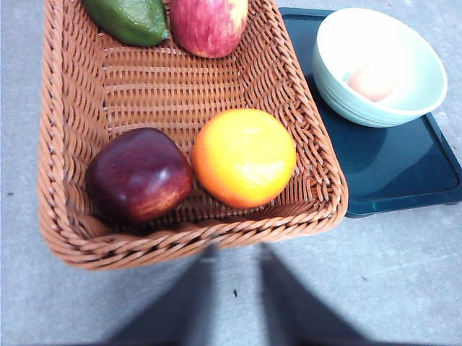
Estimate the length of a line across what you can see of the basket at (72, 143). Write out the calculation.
Real span ~ 19.7 cm
Edge pixels: (40, 135), (328, 135)
Apparent span = 328 - 40 = 288 px
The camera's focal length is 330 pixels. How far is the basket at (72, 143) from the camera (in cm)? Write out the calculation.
Distance = focal length * real span / apparent span = 330 * 19.7 / 288 = 22.6 cm
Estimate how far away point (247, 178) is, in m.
0.22
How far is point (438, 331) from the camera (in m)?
0.27
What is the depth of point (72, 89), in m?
0.23
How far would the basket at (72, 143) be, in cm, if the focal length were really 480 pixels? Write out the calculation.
Distance = focal length * real span / apparent span = 480 * 19.7 / 288 = 32.8 cm
